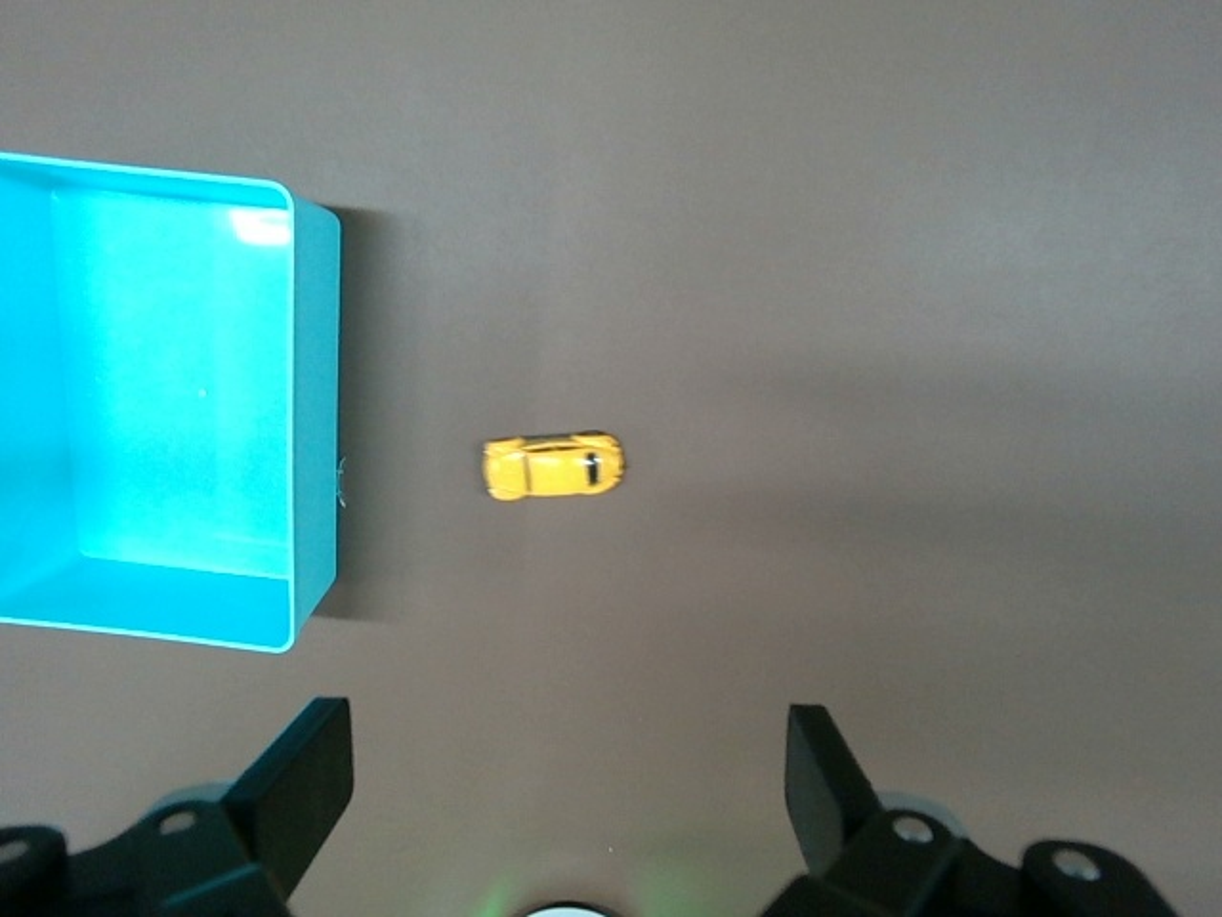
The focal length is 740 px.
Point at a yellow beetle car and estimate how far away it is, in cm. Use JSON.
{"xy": [566, 463], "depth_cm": 57.2}
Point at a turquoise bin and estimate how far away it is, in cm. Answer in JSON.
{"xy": [172, 297], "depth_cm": 56.9}
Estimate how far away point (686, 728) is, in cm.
64.5
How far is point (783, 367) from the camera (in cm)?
56.9
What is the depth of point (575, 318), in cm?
56.5
